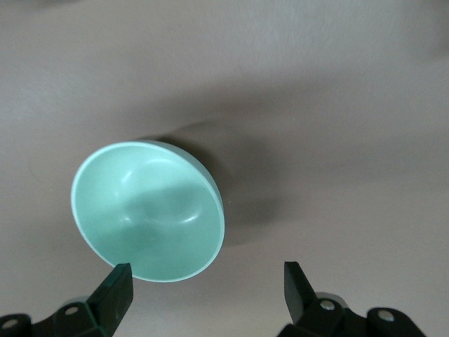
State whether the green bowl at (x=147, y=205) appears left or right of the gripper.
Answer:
left
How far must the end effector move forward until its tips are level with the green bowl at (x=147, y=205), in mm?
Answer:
116
